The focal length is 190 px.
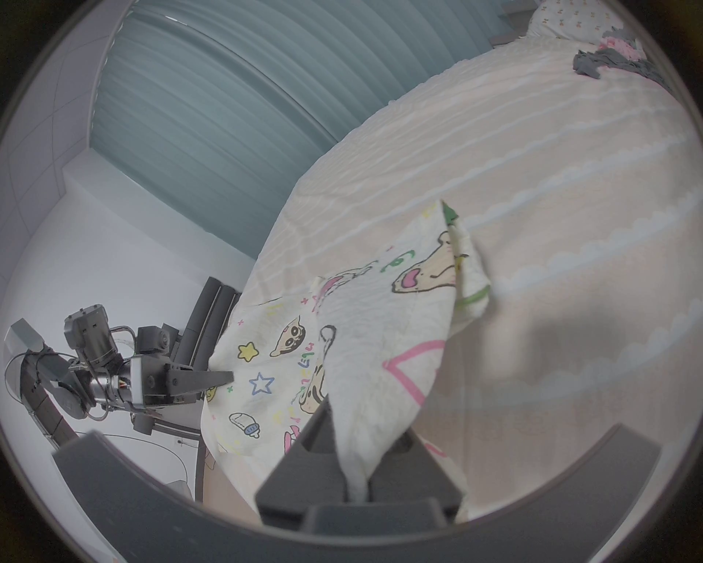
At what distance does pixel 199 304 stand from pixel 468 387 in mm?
2188

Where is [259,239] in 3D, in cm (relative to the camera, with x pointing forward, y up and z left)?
(194.8, 46.6, 101.9)

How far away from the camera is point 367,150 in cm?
50.2

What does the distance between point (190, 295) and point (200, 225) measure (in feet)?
2.610

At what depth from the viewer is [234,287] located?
1.954 meters

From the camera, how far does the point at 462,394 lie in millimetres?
100

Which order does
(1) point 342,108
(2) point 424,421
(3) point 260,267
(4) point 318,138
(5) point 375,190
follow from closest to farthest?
1. (2) point 424,421
2. (5) point 375,190
3. (3) point 260,267
4. (1) point 342,108
5. (4) point 318,138

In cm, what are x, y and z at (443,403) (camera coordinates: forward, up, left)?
(10.5, -8.0, -6.2)

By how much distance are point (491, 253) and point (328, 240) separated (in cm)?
27.7

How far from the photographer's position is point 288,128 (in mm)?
1078

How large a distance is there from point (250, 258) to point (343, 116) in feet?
6.092

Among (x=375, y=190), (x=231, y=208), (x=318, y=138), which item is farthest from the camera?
(x=231, y=208)

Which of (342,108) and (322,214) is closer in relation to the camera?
(322,214)

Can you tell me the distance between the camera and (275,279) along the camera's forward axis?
1.525 ft

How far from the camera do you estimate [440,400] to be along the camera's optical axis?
0.108 metres

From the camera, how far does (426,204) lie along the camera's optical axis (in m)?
0.218

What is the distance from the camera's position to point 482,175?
17.4cm

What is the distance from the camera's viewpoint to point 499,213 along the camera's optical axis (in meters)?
0.142

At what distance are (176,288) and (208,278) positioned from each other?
36.3cm

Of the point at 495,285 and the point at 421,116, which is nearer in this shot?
the point at 495,285

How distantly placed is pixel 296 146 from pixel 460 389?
5.241ft

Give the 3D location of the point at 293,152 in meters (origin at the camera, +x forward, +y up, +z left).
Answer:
(1.227, 0.974, 0.438)

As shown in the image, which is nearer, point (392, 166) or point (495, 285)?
point (495, 285)
